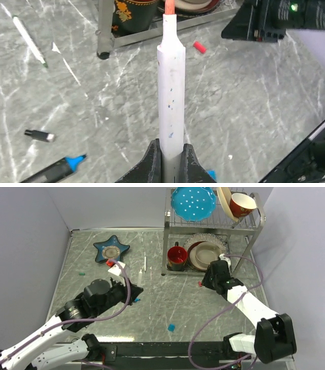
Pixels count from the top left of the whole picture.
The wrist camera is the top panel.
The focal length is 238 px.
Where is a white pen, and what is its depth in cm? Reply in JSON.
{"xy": [171, 82], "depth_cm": 10.6}
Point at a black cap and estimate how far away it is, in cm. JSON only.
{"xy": [39, 135], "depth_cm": 35.9}
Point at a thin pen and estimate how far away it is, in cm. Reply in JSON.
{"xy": [28, 39], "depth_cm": 41.0}
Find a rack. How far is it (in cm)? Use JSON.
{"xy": [104, 15], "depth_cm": 36.4}
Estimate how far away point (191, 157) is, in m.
0.115
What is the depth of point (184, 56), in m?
0.104
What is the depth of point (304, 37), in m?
0.719
